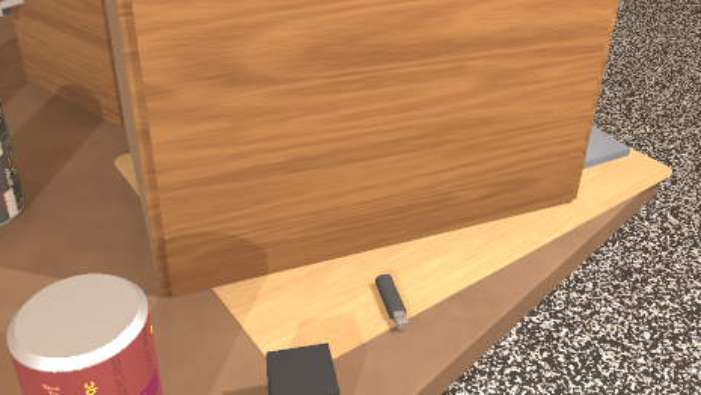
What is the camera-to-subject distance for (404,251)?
1.932ft

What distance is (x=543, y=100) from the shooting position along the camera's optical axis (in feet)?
1.863

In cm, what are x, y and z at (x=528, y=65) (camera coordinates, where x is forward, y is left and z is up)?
(54.2, -14.3, 10.6)

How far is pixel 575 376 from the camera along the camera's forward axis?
4.240 ft

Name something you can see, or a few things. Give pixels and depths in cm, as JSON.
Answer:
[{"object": "can", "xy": [92, 389], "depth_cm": 34.1}]

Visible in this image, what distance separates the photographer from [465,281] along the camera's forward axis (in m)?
0.559

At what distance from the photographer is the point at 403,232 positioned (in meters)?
0.592

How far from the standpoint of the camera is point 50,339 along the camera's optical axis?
339mm

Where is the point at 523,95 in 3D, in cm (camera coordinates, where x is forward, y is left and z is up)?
(55.7, -14.3, 8.4)

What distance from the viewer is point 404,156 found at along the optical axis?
546 mm

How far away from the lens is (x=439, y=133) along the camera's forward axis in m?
0.546
